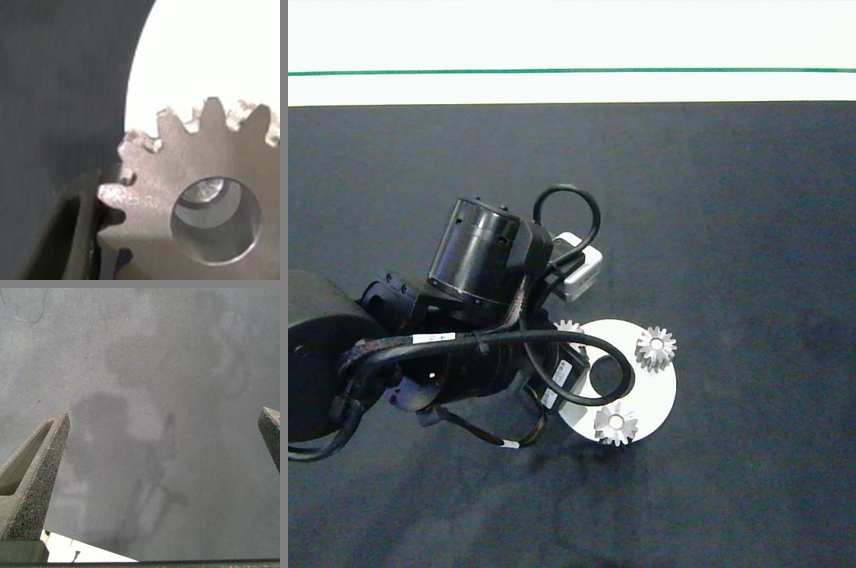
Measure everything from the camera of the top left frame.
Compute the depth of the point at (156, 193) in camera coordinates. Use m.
Approx. 0.100 m
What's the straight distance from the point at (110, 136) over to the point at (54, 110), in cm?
Approx. 1.6 cm
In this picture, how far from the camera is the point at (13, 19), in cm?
Approx. 15.8 cm
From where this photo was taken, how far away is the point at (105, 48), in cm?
Approx. 15.8 cm
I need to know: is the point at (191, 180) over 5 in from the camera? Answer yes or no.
No
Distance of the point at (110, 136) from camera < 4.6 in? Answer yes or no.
No
